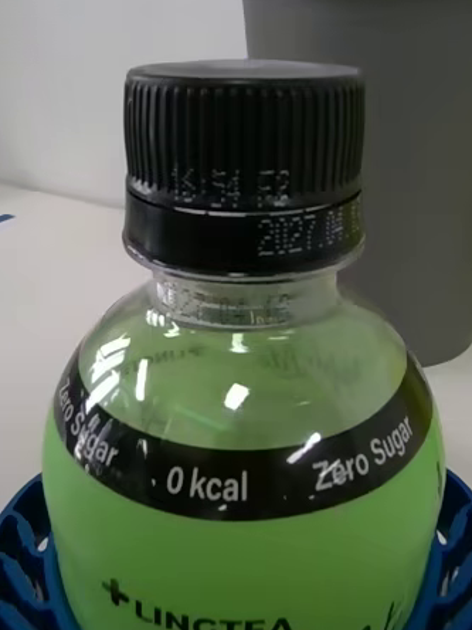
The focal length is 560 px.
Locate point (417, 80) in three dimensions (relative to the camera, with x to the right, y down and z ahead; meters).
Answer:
(0.090, -0.117, 0.265)

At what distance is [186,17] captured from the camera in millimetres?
489

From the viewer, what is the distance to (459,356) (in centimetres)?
38.0

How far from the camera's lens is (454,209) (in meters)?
0.309

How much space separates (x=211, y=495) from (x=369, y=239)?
10.18 inches

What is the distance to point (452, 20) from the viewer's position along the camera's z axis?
0.806 feet

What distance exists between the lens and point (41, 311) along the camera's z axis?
441 millimetres

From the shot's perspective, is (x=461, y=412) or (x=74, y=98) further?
(x=74, y=98)

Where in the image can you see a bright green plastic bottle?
(245, 473)

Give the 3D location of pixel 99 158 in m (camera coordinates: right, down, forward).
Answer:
(-0.157, -0.182, 0.630)

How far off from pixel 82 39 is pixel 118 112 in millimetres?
83

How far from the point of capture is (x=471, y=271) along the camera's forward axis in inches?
13.51

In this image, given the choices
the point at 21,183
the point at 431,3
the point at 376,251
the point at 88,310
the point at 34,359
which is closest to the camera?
the point at 431,3

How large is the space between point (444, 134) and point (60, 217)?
46.8 cm

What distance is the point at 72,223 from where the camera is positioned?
61.1 centimetres

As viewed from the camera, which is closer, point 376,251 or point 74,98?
point 376,251

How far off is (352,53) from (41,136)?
0.502 metres

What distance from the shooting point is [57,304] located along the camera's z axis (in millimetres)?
450

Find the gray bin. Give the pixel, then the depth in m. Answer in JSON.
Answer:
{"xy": [458, 148], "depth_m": 0.287}
